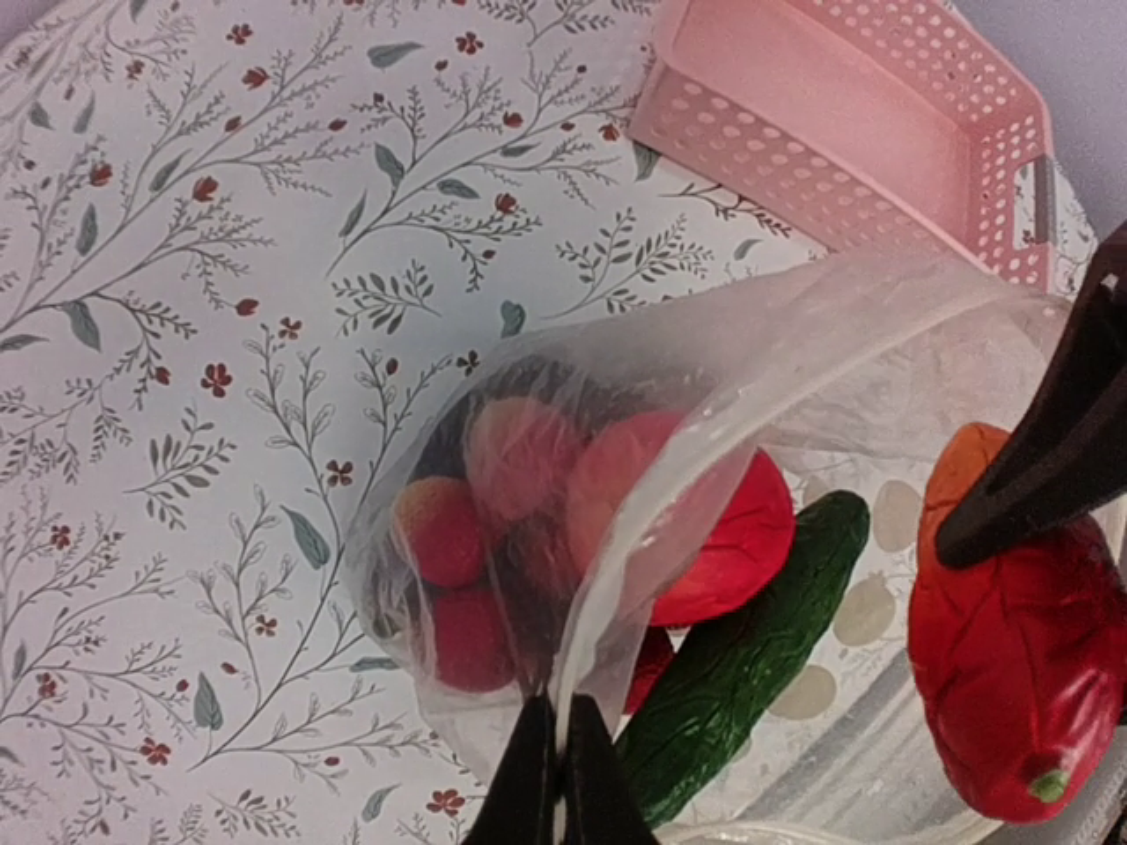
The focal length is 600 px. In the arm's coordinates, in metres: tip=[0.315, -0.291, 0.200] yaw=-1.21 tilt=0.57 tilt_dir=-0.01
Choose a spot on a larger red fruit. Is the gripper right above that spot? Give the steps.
Larger red fruit: pixel (471, 643)
Where the gripper would land: (494, 600)
Error right in the image: about -0.008 m
Error up in the image: about -0.014 m
Image right, in the arm's axes = (cos(yaw), sin(yaw)) = (cos(-1.21), sin(-1.21)) = (0.353, -0.936)
Image up, in the arm's axes = (-sin(yaw), cos(yaw)) = (0.936, 0.353)
Move = error right * image right + error up * image up = -0.008 * (0.353, -0.936) + (-0.014) * (0.936, 0.353) = (-0.016, 0.003) m
New position = tip + move = (0.315, -0.291) + (-0.016, 0.003) = (0.299, -0.288) m
Length of the move = sqrt((-0.016)^2 + 0.003^2) = 0.016 m
Lined up (within 0.02 m)? 0.016 < 0.02, so yes
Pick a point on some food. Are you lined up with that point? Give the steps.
Food: pixel (736, 661)
Where the gripper would land: (494, 600)
Error right in the image: about 0.064 m
Error up in the image: about -0.014 m
Image right, in the arm's axes = (cos(yaw), sin(yaw)) = (cos(-1.21), sin(-1.21)) = (0.353, -0.936)
Image up, in the arm's axes = (-sin(yaw), cos(yaw)) = (0.936, 0.353)
Move = error right * image right + error up * image up = 0.064 * (0.353, -0.936) + (-0.014) * (0.936, 0.353) = (0.009, -0.065) m
New position = tip + move = (0.315, -0.291) + (0.009, -0.065) = (0.324, -0.356) m
Length of the move = sqrt(0.009^2 + (-0.065)^2) = 0.066 m
Lined up (within 0.02 m)? 0.066 >= 0.02, so no
